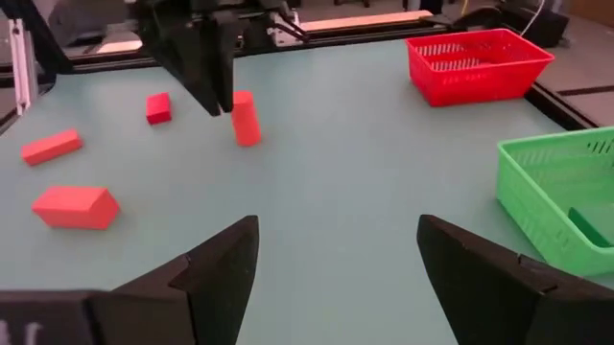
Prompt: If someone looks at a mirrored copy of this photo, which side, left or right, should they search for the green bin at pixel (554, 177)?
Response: Left

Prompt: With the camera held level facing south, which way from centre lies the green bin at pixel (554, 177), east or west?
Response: West

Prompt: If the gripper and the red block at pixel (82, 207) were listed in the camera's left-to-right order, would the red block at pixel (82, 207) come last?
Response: No

